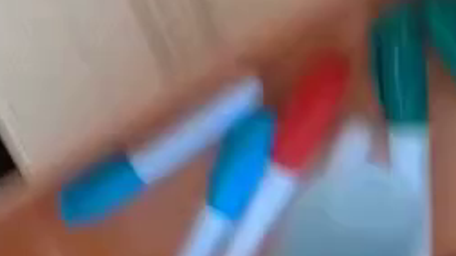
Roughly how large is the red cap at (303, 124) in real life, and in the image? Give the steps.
Physical span ≈ 3.9 cm
Endpoints: (281, 166), (341, 55)
Span in pixels = sqrt((341 - 281)^2 + (166 - 55)^2) = 126 px
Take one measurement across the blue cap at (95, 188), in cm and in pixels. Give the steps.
Physical span ≈ 1.6 cm
Endpoints: (86, 174), (110, 212)
Span in pixels = sqrt((110 - 86)^2 + (212 - 174)^2) = 45 px
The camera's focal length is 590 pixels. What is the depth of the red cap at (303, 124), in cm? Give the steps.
Depth = focal length * physical span / span in pixels = 590 * 3.9 / 126 = 18.3 cm
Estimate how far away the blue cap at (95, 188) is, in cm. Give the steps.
Depth = focal length * physical span / span in pixels = 590 * 1.6 / 45 = 21.0 cm
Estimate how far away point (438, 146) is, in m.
0.186
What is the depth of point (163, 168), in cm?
20.0
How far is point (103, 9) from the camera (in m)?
0.195
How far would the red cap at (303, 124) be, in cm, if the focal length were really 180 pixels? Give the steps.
Depth = focal length * physical span / span in pixels = 180 * 3.9 / 126 = 5.6 cm
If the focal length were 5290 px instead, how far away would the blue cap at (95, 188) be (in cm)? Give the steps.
Depth = focal length * physical span / span in pixels = 5290 * 1.6 / 45 = 188.1 cm
